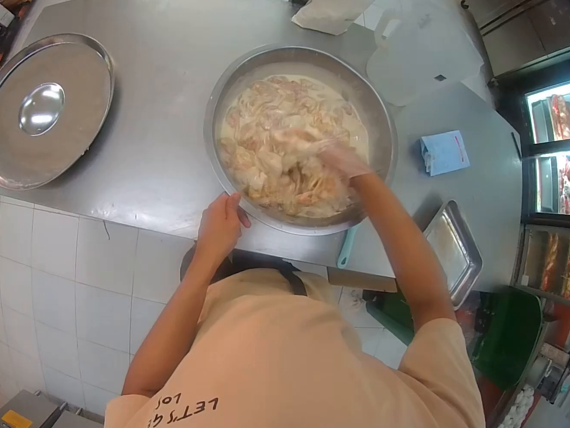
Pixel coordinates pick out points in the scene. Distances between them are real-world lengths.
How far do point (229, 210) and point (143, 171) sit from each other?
0.830ft

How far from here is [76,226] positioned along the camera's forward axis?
1151 millimetres

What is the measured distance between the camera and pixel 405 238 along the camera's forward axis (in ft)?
1.234

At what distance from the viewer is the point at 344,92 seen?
544mm

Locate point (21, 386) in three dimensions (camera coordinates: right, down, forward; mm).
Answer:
(-1967, 1369, 913)

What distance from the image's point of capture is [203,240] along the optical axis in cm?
38.0

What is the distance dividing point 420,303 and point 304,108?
43.6 cm

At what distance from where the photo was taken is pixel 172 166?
526mm

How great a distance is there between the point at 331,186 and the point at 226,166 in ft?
0.649

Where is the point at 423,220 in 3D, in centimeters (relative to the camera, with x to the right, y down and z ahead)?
(38.9, 1.2, 66.4)

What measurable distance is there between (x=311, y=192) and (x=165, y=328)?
327mm

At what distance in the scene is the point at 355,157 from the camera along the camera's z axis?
0.426m

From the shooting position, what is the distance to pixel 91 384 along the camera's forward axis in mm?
1128

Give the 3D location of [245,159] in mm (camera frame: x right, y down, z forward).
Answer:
(-70, -100, 473)

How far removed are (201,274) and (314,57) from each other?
0.467 meters

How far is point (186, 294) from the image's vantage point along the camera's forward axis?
347mm

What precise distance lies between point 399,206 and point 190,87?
503mm

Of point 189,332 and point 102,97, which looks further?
point 102,97

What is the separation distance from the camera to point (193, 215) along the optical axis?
54.9 cm
